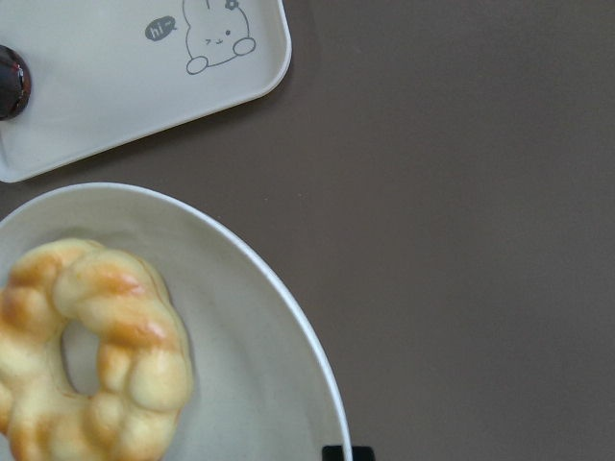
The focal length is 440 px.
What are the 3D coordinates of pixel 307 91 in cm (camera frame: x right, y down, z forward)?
(-0.1, -9.9, 31.9)

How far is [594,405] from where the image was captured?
11.04 inches

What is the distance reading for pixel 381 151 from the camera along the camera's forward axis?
1.008 feet

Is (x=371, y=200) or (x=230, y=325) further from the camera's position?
(x=371, y=200)

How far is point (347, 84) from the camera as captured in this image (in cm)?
31.0

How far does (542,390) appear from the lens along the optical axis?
0.947 ft

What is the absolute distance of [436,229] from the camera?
0.985 feet

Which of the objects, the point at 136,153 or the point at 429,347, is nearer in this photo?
the point at 429,347

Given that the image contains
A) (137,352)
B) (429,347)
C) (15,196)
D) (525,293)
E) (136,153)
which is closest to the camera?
(137,352)

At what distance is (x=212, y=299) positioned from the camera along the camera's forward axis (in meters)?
0.188

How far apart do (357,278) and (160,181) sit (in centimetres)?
17.8

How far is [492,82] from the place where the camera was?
0.929ft

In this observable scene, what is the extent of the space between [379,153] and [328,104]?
0.051 metres

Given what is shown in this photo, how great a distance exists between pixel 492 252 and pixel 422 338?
7.6cm

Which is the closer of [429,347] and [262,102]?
[429,347]

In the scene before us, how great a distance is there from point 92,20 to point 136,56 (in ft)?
0.179

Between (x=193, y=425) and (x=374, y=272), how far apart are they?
16.3 cm

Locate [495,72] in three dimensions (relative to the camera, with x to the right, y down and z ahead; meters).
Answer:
(0.119, -0.100, 0.282)

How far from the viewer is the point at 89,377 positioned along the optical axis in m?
0.199

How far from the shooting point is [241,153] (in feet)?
1.109

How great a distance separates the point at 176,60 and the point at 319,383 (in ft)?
0.935

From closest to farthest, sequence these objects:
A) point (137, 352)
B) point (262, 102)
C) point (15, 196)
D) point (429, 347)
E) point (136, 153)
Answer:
point (137, 352), point (429, 347), point (262, 102), point (136, 153), point (15, 196)

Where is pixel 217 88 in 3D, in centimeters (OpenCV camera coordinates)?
(-6.9, -10.7, 33.8)
